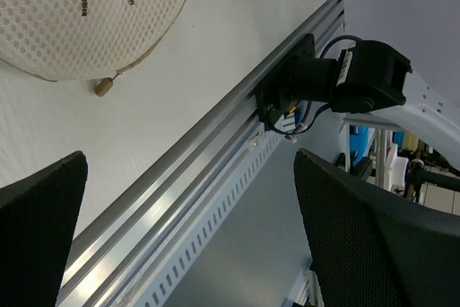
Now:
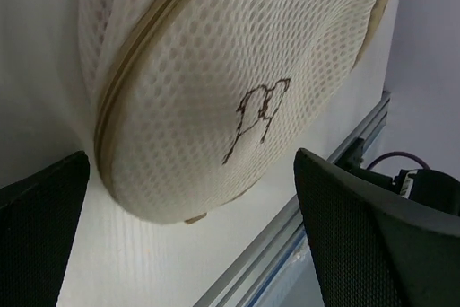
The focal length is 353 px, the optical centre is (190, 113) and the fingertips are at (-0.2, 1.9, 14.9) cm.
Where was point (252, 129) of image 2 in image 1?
out of view
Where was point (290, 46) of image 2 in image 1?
out of view
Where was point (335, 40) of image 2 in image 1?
out of view
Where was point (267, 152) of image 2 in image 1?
[146, 16]
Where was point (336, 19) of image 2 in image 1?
out of view
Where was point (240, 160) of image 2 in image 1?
[108, 17]
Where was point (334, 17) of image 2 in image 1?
out of view
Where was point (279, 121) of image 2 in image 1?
out of view
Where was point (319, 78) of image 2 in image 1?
out of view
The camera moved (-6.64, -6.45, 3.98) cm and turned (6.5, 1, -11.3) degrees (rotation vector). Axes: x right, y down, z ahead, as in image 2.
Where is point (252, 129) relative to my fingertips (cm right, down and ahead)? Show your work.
In image 1: out of view, so can't triangulate
Depth ≈ 16.1 cm
Right of the camera = (x - centre x) × depth / focal length = (252 - 190) × 16.1 / 353 = 2.8 cm
Down from the camera = (y - centre y) × depth / focal length = (129 - 113) × 16.1 / 353 = 0.7 cm
Offset = (right, down, depth) - fingertips = (2.8, 0.7, 16.1) - (-0.2, 1.9, 14.9) = (3.0, -1.2, 1.2) cm
Between the fingers? no
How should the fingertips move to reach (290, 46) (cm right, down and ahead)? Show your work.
In image 1: out of view, so can't triangulate
Depth ≈ 14.9 cm
Right of the camera = (x - centre x) × depth / focal length = (290 - 190) × 14.9 / 353 = 4.2 cm
Down from the camera = (y - centre y) × depth / focal length = (46 - 113) × 14.9 / 353 = -2.8 cm
Offset = (right, down, depth) - fingertips = (4.2, -2.8, 14.9) - (-0.2, 1.9, 14.9) = (4.4, -4.7, 0.0) cm
Between the fingers? no
